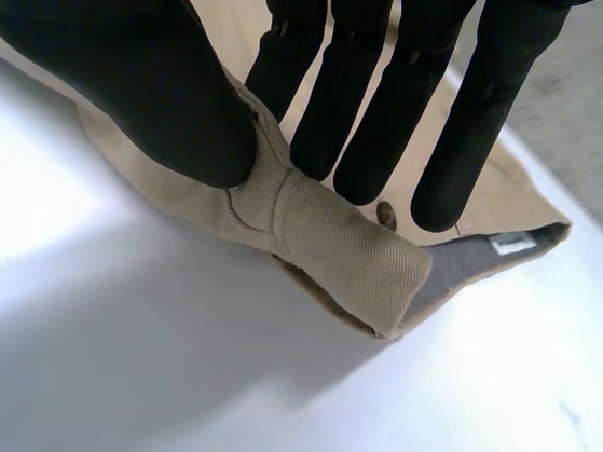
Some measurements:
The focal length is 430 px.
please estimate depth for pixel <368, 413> 18.6 cm
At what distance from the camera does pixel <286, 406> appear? 16.7 cm
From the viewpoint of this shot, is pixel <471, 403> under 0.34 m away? Yes
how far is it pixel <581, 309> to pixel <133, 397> 37.2 cm
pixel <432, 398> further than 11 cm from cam Yes
